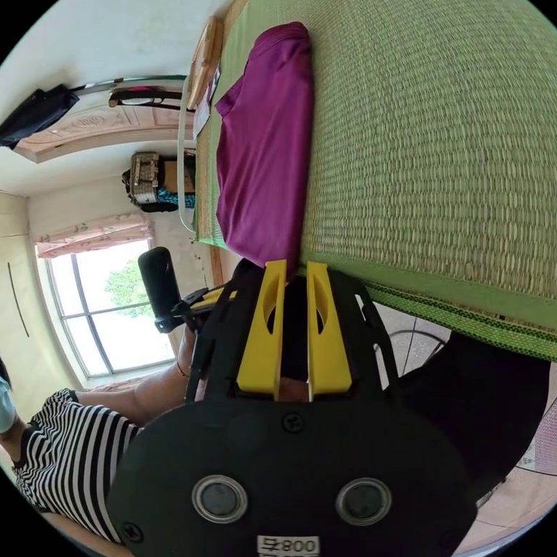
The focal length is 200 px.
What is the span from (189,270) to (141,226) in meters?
1.121

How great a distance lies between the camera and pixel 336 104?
0.148 m

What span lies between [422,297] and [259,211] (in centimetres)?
25.1

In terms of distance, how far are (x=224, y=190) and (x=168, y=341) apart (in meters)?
4.176

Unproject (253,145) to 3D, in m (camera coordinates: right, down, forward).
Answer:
(-0.049, -0.230, 0.301)

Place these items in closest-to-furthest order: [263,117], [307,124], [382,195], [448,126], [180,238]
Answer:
[448,126] → [382,195] → [307,124] → [263,117] → [180,238]

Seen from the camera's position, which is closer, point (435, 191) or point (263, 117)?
point (435, 191)

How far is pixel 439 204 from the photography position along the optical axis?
3.71 inches

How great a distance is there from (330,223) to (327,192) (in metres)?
0.032

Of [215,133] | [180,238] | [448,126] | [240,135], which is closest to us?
[448,126]

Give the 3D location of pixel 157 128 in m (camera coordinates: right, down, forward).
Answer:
(-1.368, -1.587, 1.565)

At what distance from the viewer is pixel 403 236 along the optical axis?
4.81 inches

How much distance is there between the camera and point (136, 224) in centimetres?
263.2

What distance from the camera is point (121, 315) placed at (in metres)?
3.097

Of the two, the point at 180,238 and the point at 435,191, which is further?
the point at 180,238

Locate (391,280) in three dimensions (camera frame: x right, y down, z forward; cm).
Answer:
(8.4, 0.2, 13.5)

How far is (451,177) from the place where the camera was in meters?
0.082

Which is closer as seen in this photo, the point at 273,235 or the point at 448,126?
the point at 448,126

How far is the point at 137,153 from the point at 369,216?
288.4 centimetres

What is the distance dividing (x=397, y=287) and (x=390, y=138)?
11.5 centimetres

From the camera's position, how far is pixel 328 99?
155 mm

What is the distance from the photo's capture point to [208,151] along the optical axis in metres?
0.675

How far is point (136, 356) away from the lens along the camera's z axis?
3.425 meters
